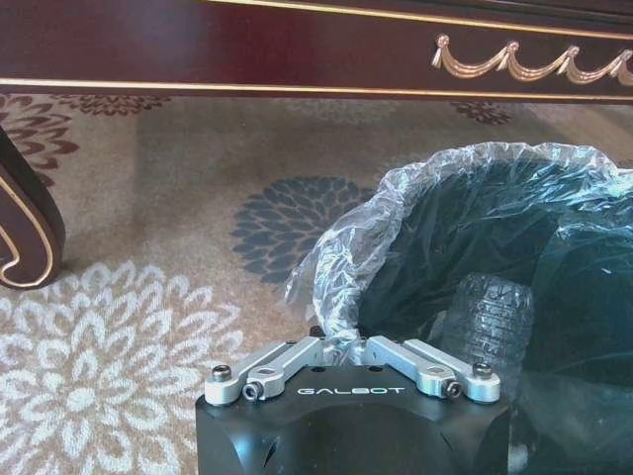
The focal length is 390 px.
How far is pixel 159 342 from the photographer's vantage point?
1.813 ft

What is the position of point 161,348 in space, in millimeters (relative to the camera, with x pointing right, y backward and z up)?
(-222, -547, -147)

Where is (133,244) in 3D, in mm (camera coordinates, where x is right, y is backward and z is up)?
(-322, -671, -1)

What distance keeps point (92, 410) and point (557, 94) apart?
0.796 meters

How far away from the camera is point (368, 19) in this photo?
44.1 centimetres

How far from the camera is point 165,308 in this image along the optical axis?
593mm

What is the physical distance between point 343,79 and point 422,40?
4.24 inches

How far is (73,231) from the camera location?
0.671 m

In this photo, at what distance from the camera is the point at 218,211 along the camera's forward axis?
0.765 m

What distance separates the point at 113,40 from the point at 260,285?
0.397 meters

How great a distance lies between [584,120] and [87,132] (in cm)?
160.8

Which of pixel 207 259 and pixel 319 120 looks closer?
pixel 207 259

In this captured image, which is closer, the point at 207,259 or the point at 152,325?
the point at 152,325

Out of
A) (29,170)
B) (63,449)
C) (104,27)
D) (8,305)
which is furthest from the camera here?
(8,305)

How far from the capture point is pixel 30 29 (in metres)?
0.358

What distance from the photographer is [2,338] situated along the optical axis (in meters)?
0.519

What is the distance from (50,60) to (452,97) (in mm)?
486

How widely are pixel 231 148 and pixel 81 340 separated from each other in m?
0.546

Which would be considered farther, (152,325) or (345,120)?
(345,120)

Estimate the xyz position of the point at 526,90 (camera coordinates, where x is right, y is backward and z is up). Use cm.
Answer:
(31.2, -58.4, 23.1)

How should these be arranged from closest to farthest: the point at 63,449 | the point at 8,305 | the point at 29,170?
the point at 63,449, the point at 29,170, the point at 8,305

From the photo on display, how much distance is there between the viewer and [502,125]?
127.8cm

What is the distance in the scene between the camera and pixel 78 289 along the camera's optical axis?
59.2cm
